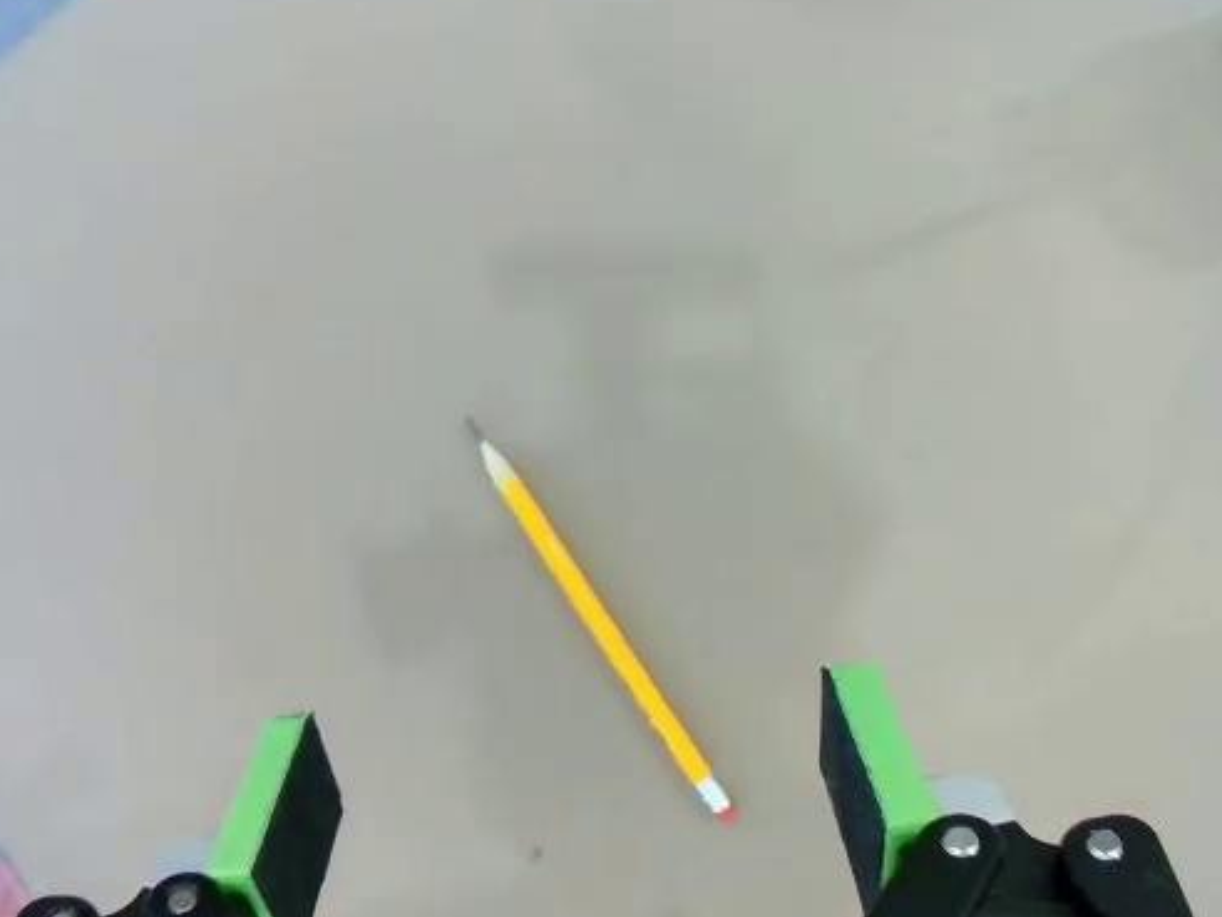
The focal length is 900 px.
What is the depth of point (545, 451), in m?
0.293
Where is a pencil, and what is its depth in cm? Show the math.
Pixel: (602, 622)
Edges: (468, 422), (728, 819)
Size in pixels = sqrt((728 - 468)^2 + (819 - 422)^2) = 475 px
Physical size: about 16.4 cm
Depth = focal length * physical size / size in pixels = 900 * 16.4 / 475 = 31.1 cm
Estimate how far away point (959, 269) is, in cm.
27.1
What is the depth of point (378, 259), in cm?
29.5
